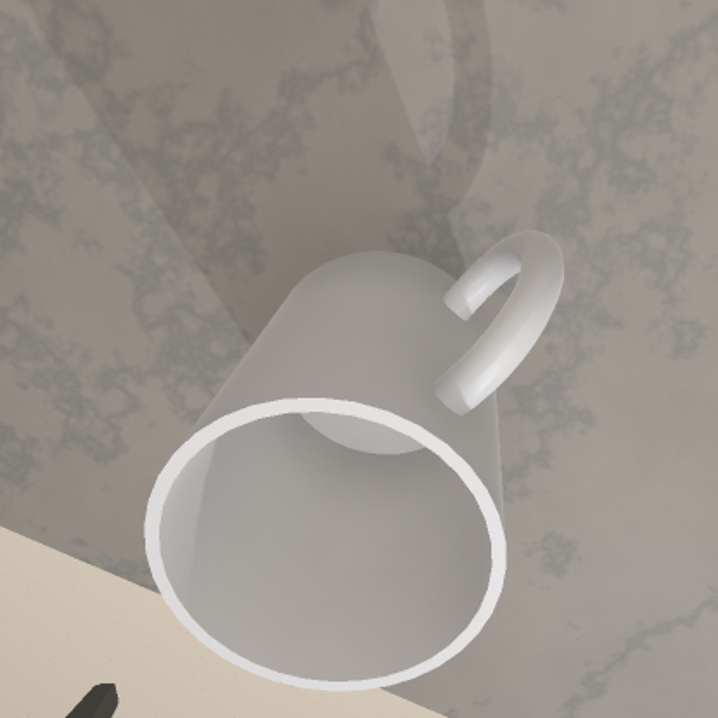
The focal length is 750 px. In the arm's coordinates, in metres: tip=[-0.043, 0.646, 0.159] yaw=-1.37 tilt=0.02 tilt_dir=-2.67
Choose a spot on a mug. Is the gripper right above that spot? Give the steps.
Mug: pixel (350, 500)
Going straight down, the gripper lands at: (472, 345)
Gap right in the picture ~ -0.038 m
Gap up in the picture ~ -0.041 m
Picture right, in the arm's axes = (cos(yaw), sin(yaw)) = (cos(-1.37), sin(-1.37)) = (0.199, -0.980)
Picture up, in the arm's axes = (-sin(yaw), cos(yaw)) = (0.980, 0.199)
Move = gap right * picture right + gap up * picture up = -0.038 * (0.199, -0.980) + (-0.041) * (0.980, 0.199) = (-0.048, 0.029) m
Target = tip + move = (-0.043, 0.646) + (-0.048, 0.029) = (-0.091, 0.675) m
Length of the move = sqrt((-0.048)**2 + 0.029**2) = 0.056 m
Lined up (within 0.02 m)? 0.056 >= 0.02, so no
